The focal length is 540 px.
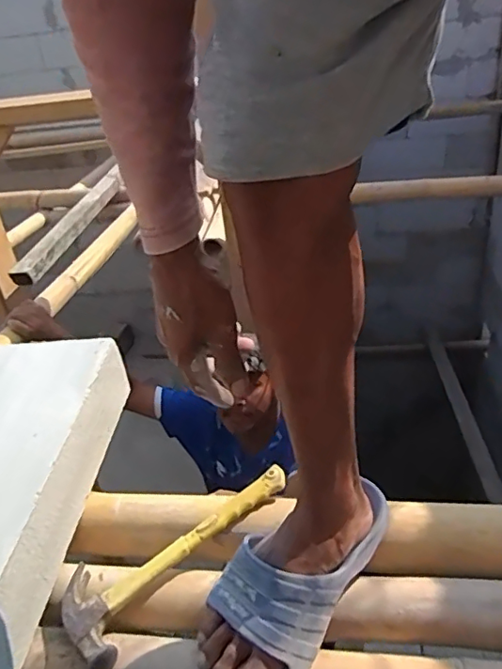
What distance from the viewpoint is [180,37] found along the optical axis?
346 mm

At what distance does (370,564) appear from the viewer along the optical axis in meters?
0.583

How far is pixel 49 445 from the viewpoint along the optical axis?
0.632 meters

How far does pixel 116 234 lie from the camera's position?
1.639 m

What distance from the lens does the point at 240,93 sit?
0.939ft

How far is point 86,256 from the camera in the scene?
5.060 ft

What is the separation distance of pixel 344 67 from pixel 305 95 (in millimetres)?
28

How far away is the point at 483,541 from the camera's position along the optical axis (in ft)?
1.916

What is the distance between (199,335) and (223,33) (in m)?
0.212

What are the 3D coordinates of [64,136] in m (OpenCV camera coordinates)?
(-0.885, -0.937, 2.526)

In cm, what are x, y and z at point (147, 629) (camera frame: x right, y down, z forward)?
(-10.9, 30.8, 56.6)

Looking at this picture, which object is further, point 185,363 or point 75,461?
point 75,461

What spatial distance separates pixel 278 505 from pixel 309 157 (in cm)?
45.6

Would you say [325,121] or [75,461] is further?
[75,461]

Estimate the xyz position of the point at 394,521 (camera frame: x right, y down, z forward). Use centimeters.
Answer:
(15.9, 20.8, 60.9)

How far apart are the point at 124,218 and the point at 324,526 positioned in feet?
4.537

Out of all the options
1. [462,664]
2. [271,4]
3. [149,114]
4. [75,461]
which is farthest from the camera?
[75,461]

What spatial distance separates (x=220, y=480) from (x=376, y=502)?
0.822 metres

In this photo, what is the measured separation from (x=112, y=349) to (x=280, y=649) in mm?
452

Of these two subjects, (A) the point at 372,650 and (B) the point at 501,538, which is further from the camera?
(B) the point at 501,538

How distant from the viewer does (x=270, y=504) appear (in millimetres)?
647

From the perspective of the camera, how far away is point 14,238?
1.873 m

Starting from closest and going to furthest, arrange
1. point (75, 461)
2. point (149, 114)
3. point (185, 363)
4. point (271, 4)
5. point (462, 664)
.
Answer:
point (271, 4) < point (149, 114) < point (185, 363) < point (462, 664) < point (75, 461)
